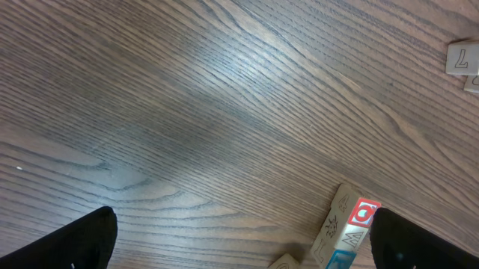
Are the gripper fingertips closer than 10cm to the whitish block at 462,51?
A. No B. Yes
A
